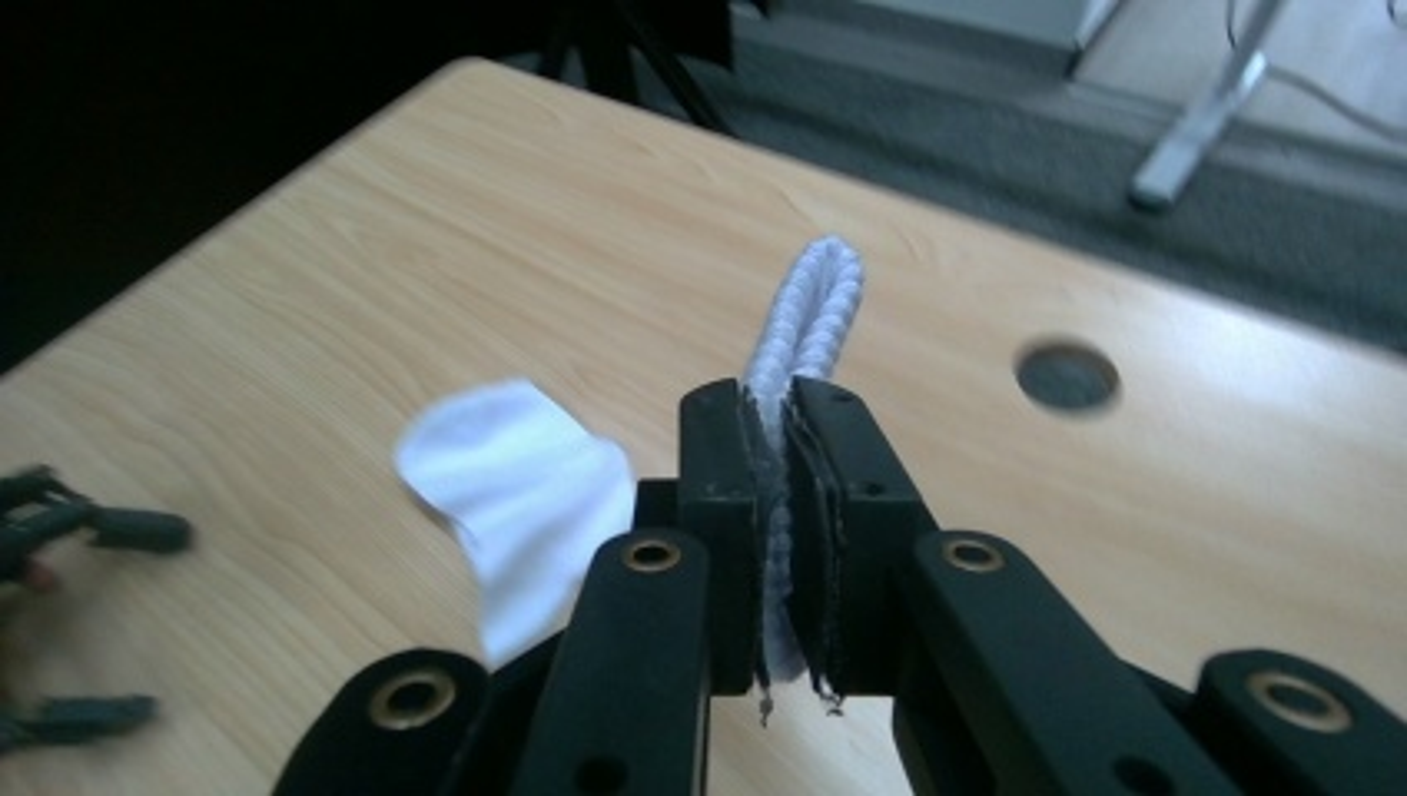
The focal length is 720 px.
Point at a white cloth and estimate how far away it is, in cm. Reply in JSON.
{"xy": [525, 479], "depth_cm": 36.7}
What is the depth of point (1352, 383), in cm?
34.2
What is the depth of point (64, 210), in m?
0.770
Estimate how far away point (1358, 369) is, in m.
0.345
